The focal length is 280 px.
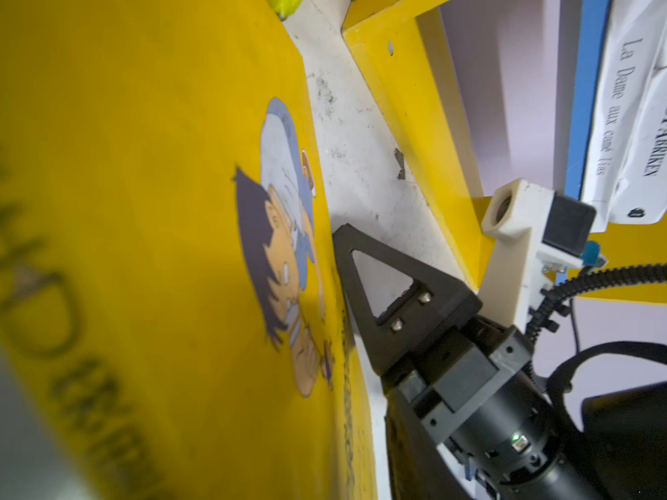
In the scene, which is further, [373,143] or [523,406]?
[373,143]

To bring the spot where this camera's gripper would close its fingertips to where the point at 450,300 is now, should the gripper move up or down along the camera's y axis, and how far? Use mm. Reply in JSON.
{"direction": "up", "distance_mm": 25}

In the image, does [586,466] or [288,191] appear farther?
[586,466]

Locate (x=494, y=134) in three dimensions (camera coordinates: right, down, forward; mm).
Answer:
(334, -225, 575)

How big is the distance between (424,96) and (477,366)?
0.266 m

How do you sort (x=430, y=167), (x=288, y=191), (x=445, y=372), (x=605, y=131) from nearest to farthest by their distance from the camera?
(x=288, y=191) < (x=445, y=372) < (x=605, y=131) < (x=430, y=167)

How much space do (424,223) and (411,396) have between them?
23.3 cm

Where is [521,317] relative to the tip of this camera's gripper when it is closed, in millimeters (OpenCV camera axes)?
(95, -17, 47)

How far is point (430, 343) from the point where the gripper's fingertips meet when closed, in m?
0.070

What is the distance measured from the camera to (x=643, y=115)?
0.184m

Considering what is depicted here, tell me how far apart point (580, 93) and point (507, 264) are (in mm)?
123

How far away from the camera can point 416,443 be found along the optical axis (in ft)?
0.230

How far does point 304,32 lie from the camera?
0.528 feet

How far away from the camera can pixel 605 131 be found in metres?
0.201

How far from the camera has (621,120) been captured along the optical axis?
0.627 ft

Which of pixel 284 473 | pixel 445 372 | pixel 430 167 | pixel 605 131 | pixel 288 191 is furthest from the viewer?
pixel 430 167

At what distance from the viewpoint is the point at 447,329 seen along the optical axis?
14.5cm

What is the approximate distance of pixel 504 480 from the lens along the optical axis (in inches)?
5.61

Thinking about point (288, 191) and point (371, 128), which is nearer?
point (288, 191)

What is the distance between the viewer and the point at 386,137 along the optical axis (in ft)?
0.813

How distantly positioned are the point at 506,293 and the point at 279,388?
5.23 inches

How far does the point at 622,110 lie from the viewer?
0.605 ft

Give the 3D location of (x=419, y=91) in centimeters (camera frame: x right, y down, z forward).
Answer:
(8.8, -15.1, 28.3)

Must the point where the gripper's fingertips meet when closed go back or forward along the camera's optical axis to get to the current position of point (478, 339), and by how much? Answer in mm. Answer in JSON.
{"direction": "forward", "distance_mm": 46}

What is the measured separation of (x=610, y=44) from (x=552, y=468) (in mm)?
216

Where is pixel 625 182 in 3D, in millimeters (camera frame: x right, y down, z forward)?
(248, -54, 234)

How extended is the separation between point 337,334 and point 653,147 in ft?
0.869
